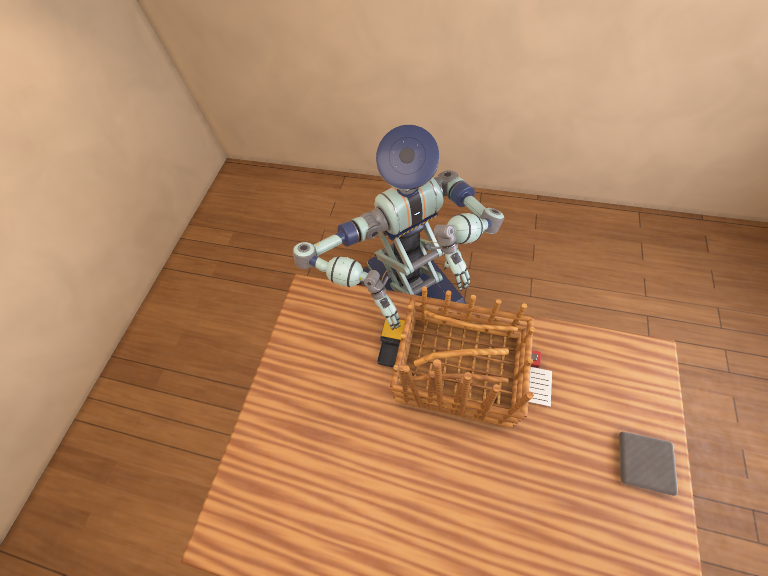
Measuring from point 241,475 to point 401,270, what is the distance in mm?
1235

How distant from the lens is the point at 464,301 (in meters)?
2.606

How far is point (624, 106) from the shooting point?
7.660 feet

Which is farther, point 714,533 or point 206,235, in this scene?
point 206,235

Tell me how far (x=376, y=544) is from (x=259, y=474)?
561 mm

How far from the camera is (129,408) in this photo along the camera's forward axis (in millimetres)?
2558

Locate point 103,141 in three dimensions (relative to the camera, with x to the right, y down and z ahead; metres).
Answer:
(-1.782, -0.930, 2.426)

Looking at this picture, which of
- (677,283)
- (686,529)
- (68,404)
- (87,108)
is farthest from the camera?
(677,283)

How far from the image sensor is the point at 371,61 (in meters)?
2.466

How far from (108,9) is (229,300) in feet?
6.363

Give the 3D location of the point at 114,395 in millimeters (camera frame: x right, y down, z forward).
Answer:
(-1842, 735, 2610)

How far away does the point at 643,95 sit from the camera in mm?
2253

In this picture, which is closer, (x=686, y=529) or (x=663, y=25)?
(x=686, y=529)

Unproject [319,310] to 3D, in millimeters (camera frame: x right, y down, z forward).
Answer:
(-334, 117, 1981)

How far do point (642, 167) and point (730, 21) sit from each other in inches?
37.05

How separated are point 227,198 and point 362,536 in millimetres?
2903

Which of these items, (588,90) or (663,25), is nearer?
(663,25)

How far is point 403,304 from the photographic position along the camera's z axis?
1.957 metres

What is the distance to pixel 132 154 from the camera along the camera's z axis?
2645mm

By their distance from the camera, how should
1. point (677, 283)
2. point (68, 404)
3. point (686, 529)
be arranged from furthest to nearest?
point (677, 283) > point (68, 404) > point (686, 529)

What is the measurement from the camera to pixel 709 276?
2.662 m

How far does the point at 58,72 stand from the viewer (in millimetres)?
2108

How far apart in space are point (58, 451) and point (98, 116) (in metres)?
2.144
